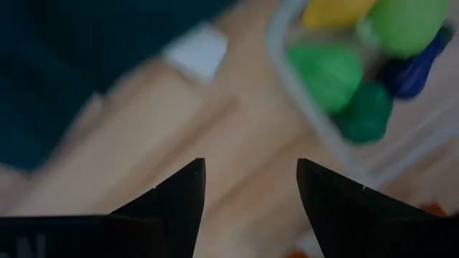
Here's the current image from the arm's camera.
To reach the yellow toy at pixel [328, 13], the hand has to go right.
In the wrist view, the vertical jog that puts the tool tip in line with the yellow toy at pixel [328, 13] is 7.7 centimetres up.
In this image, the depth of the yellow toy at pixel [328, 13] is roughly 15.6 centimetres.
